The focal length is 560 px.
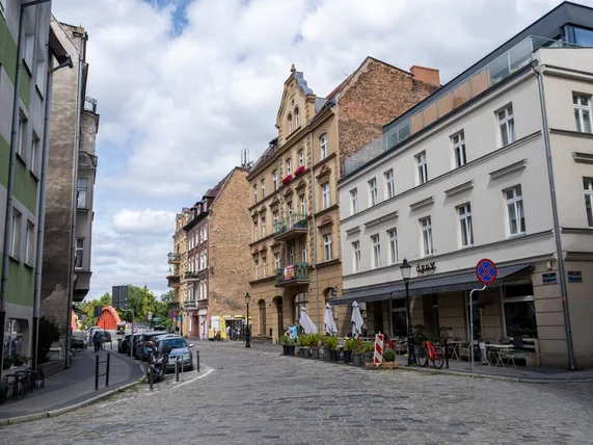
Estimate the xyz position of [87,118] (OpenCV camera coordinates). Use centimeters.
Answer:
(-1172, -586, 3133)

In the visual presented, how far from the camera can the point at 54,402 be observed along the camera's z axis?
13.5 m

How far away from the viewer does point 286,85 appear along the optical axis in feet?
141

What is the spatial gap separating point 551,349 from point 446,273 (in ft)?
21.0

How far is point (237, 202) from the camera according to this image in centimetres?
6320

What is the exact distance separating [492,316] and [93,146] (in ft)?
74.2

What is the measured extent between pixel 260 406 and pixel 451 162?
51.2ft

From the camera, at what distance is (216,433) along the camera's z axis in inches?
342

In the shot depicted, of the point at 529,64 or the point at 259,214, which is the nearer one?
the point at 529,64

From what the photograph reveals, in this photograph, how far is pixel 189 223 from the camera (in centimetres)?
6928

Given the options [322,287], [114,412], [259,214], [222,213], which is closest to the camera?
[114,412]

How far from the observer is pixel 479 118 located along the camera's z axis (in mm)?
21957

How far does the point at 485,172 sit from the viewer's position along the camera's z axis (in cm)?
2149

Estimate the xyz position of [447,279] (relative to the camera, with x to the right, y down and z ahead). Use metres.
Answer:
(6.21, 2.33, 23.06)

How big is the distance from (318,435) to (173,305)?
70951 mm

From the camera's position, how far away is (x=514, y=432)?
8.35m

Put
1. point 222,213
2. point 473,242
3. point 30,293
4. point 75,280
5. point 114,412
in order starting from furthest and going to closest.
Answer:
1. point 222,213
2. point 75,280
3. point 473,242
4. point 30,293
5. point 114,412

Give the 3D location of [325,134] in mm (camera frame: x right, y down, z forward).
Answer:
(1874, -5659, 36005)

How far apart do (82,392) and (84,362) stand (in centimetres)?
1474

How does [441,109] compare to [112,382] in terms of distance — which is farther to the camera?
[441,109]

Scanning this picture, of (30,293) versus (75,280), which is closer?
(30,293)

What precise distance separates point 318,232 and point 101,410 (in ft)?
82.0

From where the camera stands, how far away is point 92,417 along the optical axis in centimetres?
1135
